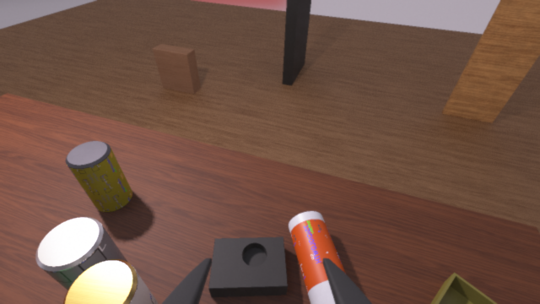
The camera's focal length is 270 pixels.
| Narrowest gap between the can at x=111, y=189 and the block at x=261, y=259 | 0.20 m |
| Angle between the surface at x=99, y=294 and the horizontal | 0° |
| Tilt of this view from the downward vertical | 48° |
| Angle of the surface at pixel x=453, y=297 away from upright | 90° |
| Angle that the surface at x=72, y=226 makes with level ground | 0° |
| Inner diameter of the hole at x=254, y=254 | 0.04 m |
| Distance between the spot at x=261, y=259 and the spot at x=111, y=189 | 0.28 m |
